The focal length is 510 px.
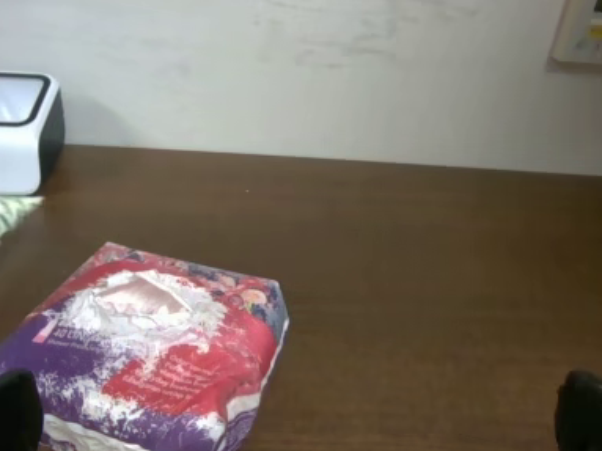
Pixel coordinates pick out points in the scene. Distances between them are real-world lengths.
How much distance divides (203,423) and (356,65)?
1.495 ft

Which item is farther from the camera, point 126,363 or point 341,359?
point 341,359

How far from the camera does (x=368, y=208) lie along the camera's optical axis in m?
0.534

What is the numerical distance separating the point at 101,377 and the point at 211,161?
0.391 m

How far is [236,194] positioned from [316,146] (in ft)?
0.467

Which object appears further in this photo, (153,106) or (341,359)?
(153,106)

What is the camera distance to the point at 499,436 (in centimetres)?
30.3

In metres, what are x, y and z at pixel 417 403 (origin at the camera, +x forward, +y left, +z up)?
(0.318, -0.071, -0.109)

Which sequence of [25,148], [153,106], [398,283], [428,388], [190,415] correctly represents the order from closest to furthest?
[190,415], [428,388], [398,283], [25,148], [153,106]

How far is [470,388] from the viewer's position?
33.2 cm

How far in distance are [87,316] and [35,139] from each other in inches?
10.84

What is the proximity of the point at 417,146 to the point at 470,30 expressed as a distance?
0.478ft

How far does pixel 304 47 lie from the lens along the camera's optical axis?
1.857 feet

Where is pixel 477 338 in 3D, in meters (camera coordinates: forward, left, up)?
(0.376, -0.128, -0.082)

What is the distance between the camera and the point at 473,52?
57.8cm

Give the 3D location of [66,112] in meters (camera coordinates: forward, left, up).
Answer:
(0.587, 0.275, 0.133)

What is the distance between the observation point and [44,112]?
49.2cm

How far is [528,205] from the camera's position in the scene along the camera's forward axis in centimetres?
57.7

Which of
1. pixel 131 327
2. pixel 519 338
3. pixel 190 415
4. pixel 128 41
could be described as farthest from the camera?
pixel 128 41

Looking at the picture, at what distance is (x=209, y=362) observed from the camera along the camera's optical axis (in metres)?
0.252

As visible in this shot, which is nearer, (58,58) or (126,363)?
(126,363)

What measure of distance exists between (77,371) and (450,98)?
1.677 feet

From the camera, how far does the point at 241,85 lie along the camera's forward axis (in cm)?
58.3
